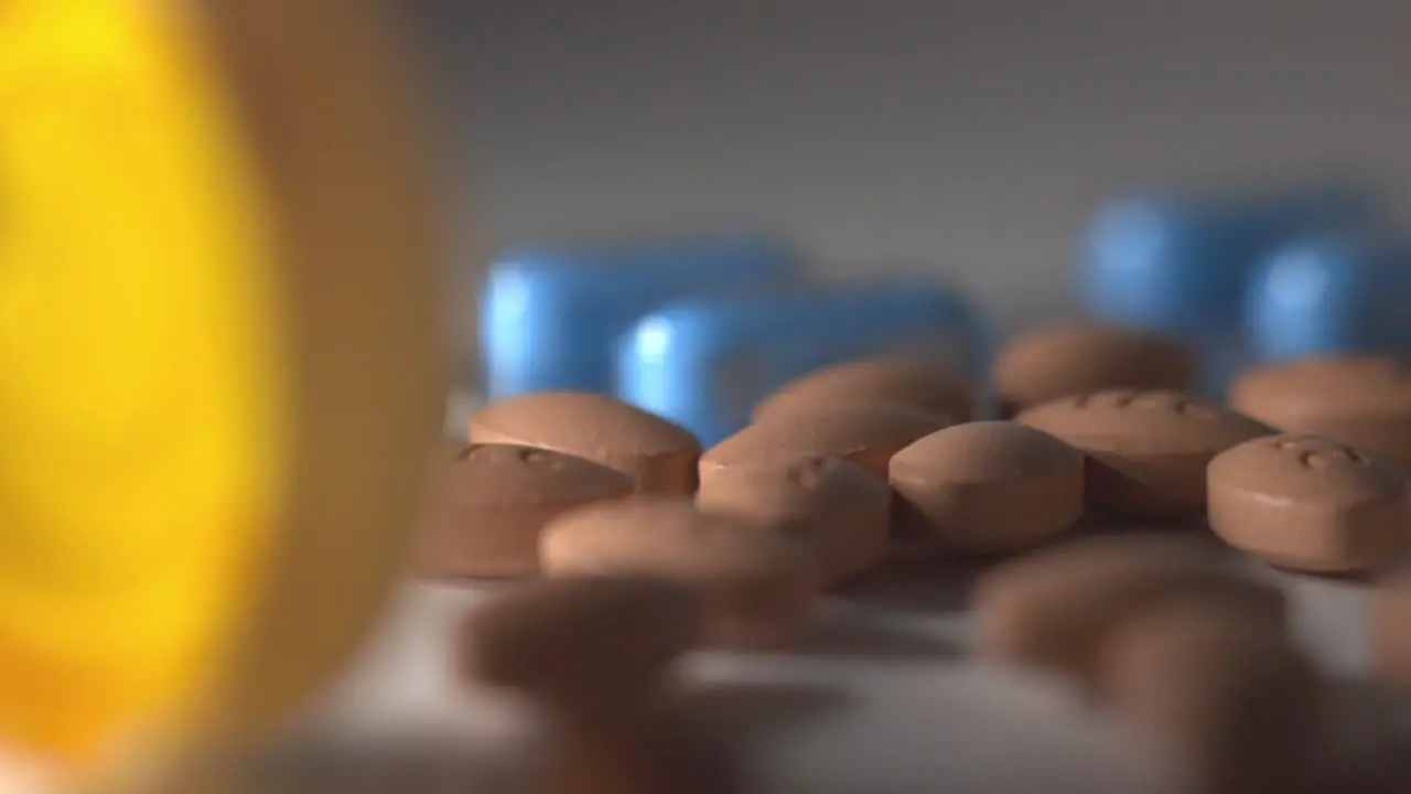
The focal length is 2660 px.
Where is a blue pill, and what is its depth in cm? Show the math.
Pixel: (782, 346)
Edge pixels: (618, 381), (971, 310)
Apparent size = √((971 - 618)² + (381 - 310)²) = 360 px
Physical size ≈ 1.6 cm
Depth = focal length × physical size / apparent size = 2660 × 1.6 / 360 = 11.8 cm
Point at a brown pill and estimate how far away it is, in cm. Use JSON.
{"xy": [1092, 596], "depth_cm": 8.4}
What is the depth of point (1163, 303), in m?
0.15
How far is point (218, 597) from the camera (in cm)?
7.2
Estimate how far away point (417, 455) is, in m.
0.07
